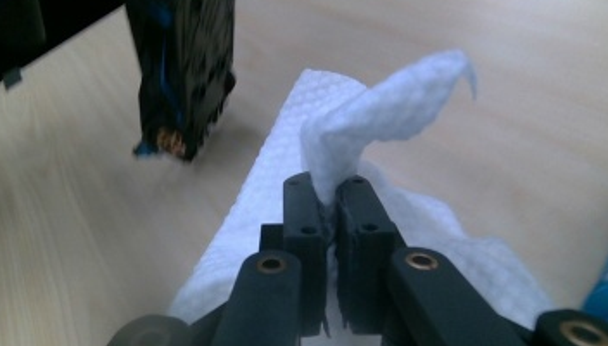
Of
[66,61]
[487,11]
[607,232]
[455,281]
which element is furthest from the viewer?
[66,61]

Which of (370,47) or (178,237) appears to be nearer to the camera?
(178,237)

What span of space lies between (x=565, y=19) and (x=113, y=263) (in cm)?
29.2

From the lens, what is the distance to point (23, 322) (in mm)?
190

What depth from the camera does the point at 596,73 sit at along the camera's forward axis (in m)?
0.194

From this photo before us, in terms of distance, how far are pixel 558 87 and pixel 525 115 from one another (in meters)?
0.025

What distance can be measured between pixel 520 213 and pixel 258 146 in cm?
14.1

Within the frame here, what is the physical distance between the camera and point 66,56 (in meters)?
0.414

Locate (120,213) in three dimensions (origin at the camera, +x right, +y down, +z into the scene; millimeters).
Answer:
(-112, 25, 223)

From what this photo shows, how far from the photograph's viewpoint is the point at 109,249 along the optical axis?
8.10 inches

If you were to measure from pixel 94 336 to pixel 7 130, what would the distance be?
0.884 feet

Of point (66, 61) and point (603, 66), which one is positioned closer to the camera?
point (603, 66)

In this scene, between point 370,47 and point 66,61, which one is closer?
point 370,47

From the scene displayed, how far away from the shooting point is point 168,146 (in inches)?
8.02

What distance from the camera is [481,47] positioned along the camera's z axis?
0.754 feet

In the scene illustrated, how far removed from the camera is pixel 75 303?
0.618 feet

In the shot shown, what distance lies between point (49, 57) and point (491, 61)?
46.4 centimetres

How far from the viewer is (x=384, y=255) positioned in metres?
0.076

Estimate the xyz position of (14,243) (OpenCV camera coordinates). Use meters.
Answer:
(-0.188, 0.045, 0.232)

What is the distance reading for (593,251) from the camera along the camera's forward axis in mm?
141

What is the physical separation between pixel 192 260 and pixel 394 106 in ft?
0.449

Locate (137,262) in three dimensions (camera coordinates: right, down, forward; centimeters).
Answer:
(-8.9, 4.8, 19.5)

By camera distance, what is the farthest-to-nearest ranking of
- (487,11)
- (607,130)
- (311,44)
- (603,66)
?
(311,44) > (487,11) > (603,66) > (607,130)
